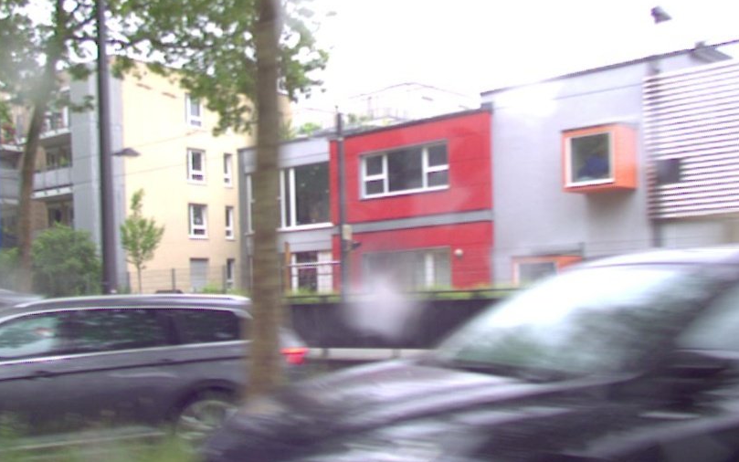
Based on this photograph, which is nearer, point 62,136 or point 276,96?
point 276,96

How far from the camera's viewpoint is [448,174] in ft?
101

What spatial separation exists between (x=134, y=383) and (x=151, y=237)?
1234 inches

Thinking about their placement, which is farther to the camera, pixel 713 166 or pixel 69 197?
pixel 69 197

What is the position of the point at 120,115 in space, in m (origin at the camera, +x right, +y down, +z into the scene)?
(-11.84, -5.27, 42.95)

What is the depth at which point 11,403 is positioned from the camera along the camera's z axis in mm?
5519

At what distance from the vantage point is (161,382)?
7.24m

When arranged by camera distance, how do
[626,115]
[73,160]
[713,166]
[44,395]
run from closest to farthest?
[44,395], [713,166], [626,115], [73,160]

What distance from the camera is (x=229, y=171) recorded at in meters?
49.1

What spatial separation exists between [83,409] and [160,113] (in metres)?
39.6

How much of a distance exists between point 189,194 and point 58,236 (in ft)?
35.6

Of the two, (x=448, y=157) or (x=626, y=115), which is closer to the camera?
(x=626, y=115)

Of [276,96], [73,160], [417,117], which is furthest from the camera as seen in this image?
[417,117]

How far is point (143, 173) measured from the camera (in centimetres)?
4407

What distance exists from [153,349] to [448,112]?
80.0 feet

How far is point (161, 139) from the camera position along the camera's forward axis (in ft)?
148

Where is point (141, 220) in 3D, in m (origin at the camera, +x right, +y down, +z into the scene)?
(-9.67, -0.42, 38.08)

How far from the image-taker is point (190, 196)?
152 feet

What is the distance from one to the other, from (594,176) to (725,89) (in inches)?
157

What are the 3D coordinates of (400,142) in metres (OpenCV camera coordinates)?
(1.02, -2.95, 32.18)

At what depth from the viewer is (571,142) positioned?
89.4 feet

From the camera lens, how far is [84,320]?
719 centimetres

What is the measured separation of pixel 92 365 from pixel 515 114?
79.1 feet
